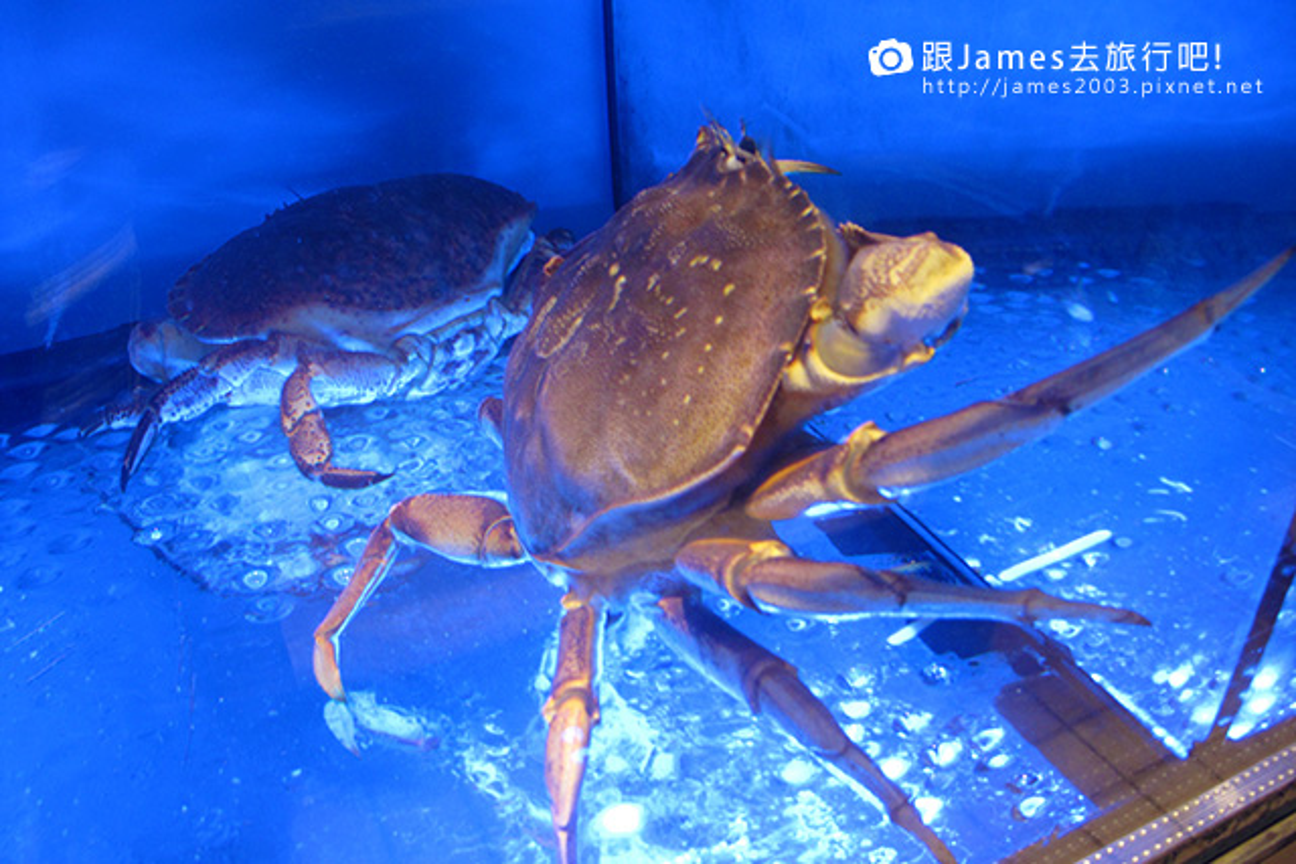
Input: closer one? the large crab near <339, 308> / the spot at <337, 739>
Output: The spot at <337, 739> is closest.
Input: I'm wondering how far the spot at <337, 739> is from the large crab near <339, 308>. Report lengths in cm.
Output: Somewhere around 23.6 cm.
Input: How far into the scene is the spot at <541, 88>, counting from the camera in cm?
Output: Approximately 53.3 cm.
